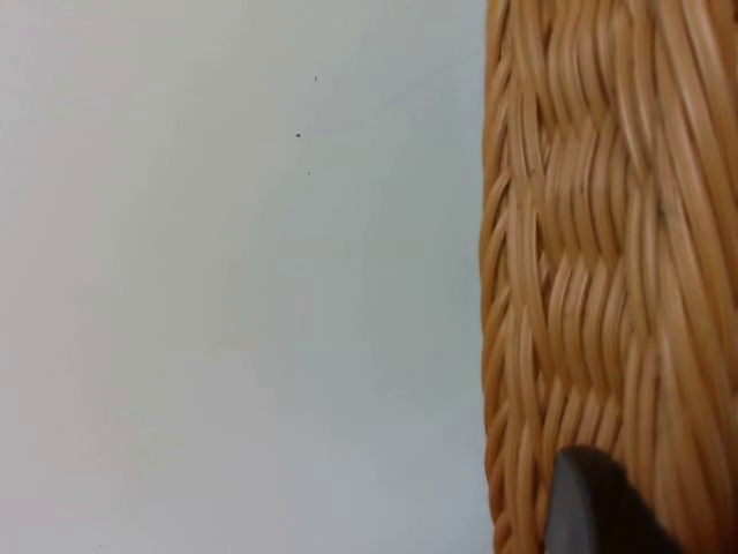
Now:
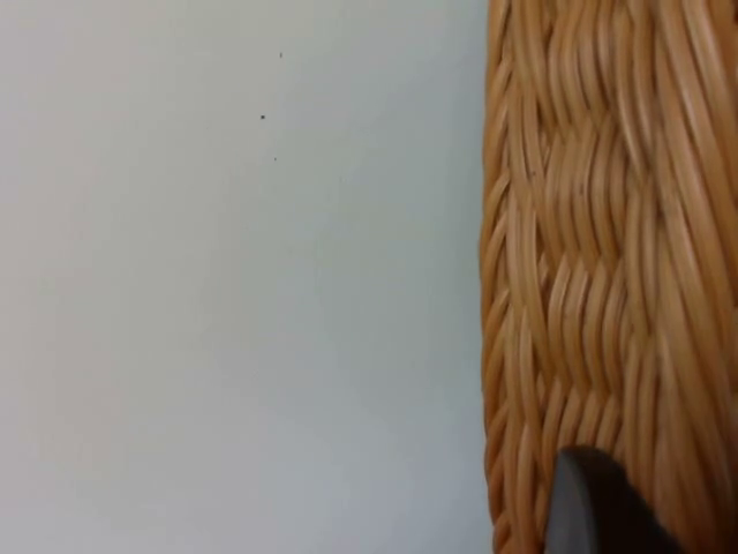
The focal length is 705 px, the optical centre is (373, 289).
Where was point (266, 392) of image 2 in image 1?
[296, 389]
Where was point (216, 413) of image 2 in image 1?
[249, 407]
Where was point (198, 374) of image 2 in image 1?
[234, 370]
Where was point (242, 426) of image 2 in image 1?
[274, 420]
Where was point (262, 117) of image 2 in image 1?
[297, 134]
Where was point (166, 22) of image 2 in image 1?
[208, 48]
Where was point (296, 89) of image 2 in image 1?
[326, 108]
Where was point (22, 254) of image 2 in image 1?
[77, 258]
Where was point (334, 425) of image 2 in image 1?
[360, 422]
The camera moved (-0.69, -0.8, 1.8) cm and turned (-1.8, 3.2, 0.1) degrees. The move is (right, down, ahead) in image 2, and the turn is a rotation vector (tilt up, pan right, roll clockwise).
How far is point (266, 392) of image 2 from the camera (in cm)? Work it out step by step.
Match in image 1: (296, 389)
Lens distortion: small
Without the rotation = (296, 389) rotated by (1.8, -3.2, -0.1) degrees = (256, 367)
Shift in y = 367 - 392 = -25 px
Pixels from centre = 367 - 289 = 78 px
Depth = (focal length · move down - pixels from centre · move ahead) / shift = (705 · (-0.8) - 78 · 1.8) / (-25) = (-564 - 140.4) / (-25) = -704.4 / (-25) = 28.2 cm
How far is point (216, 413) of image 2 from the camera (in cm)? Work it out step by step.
Match in image 1: (249, 407)
Lens distortion: small
Without the rotation = (249, 407) rotated by (1.8, -3.2, -0.1) degrees = (209, 386)
Shift in y = 386 - 413 = -27 px
Pixels from centre = 386 - 289 = 97 px
Depth = (focal length · move down - pixels from centre · move ahead) / shift = (705 · (-0.8) - 97 · 1.8) / (-27) = (-564 - 174.6) / (-27) = -738.6 / (-27) = 27.4 cm
